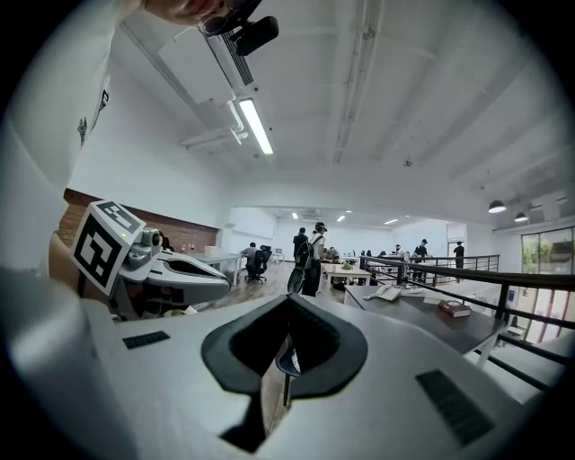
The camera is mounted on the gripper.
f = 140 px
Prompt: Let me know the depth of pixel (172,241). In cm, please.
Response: ~215.0 centimeters

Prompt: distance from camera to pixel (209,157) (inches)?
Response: ~108.4 inches

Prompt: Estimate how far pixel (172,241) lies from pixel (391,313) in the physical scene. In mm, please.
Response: ~3277 millimeters

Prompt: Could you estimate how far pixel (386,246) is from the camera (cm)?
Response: ~509.3 centimeters

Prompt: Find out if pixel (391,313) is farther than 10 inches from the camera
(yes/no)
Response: yes

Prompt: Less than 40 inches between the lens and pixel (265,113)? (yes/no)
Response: no

